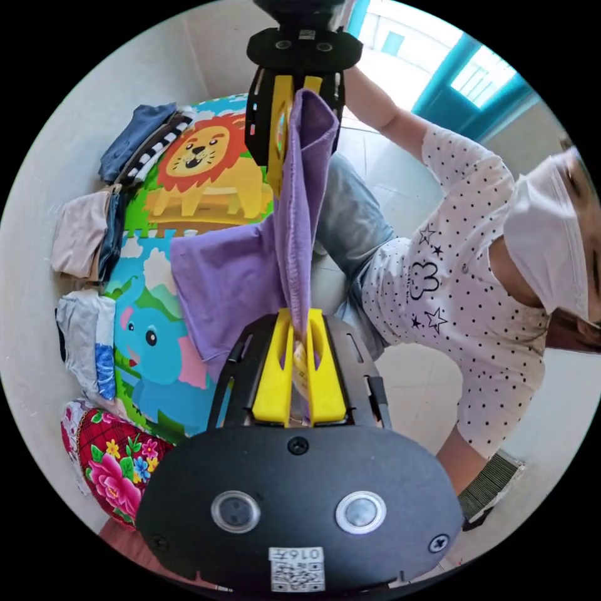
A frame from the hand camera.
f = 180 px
1. How far does the spot at pixel <449, 397> lie from the point of view of this shot in inches?
58.9 inches.
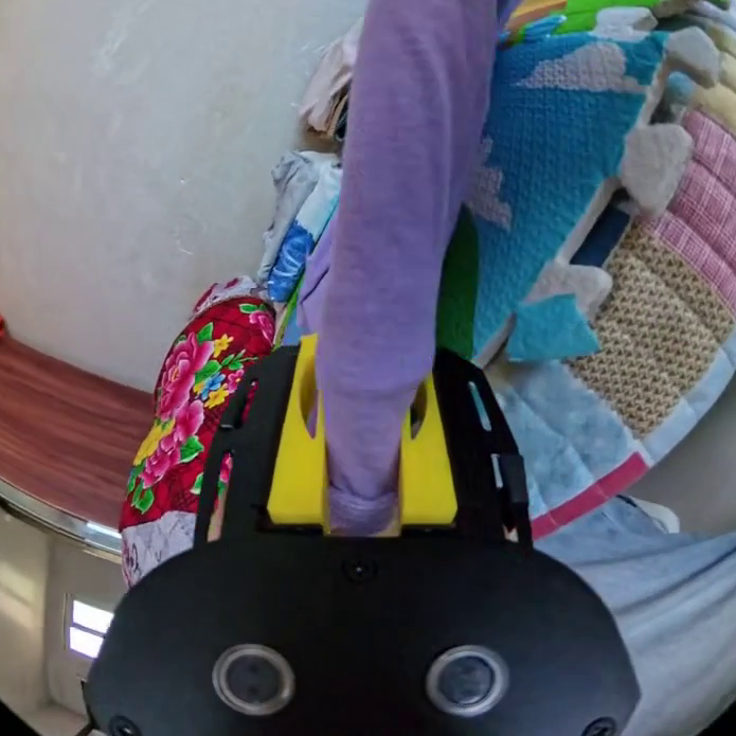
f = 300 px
2. How far does the spot at pixel <299, 91> lie from the point of view of this shot in inches?
32.1 inches.
